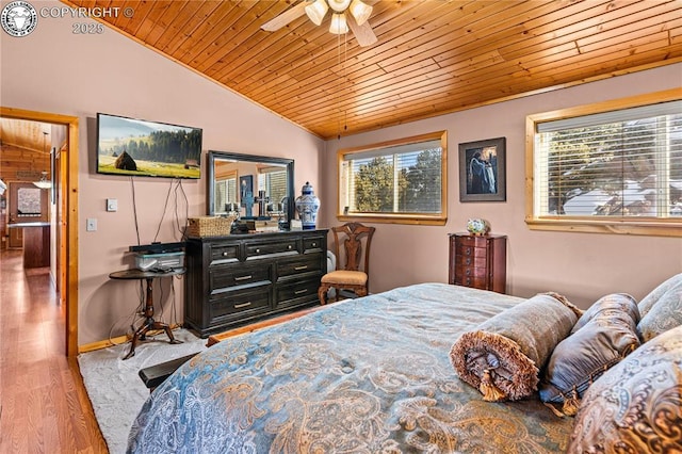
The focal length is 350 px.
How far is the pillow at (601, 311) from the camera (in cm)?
131.2
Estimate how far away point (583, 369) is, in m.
1.010
